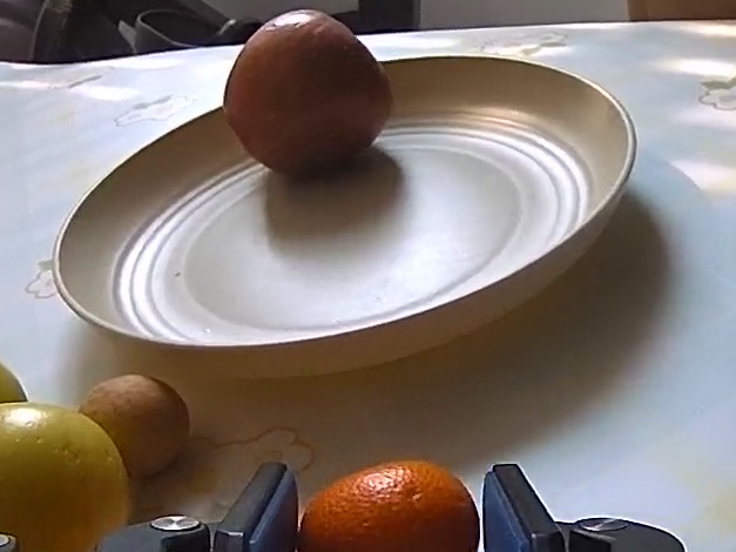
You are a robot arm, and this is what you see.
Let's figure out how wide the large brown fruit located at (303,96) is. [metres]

Somewhere near 0.060 metres.

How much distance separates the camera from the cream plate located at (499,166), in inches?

That's 12.1 inches.

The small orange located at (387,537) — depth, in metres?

That's 0.133 metres.

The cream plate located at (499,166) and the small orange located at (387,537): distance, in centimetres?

It comes to 19.6 centimetres.

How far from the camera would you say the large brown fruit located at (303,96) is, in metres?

It's about 0.308 metres away.

